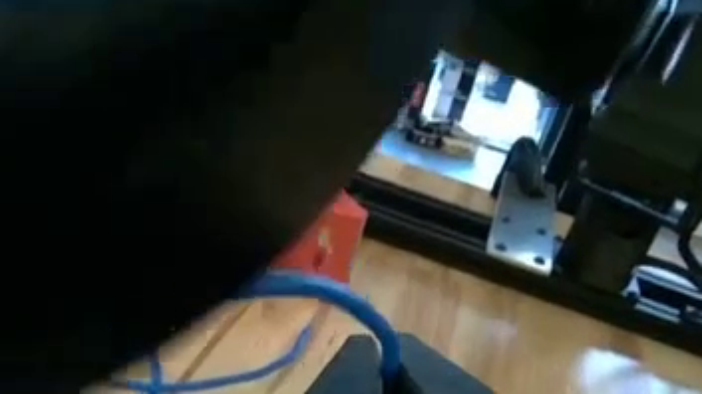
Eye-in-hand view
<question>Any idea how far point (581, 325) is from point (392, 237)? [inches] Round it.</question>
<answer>6 in</answer>
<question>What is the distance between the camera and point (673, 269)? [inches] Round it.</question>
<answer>21 in</answer>
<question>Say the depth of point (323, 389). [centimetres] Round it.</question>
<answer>8 cm</answer>
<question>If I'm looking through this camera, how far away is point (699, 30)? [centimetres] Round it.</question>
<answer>43 cm</answer>
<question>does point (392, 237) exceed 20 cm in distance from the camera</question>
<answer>yes</answer>
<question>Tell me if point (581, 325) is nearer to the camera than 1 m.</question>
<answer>yes</answer>
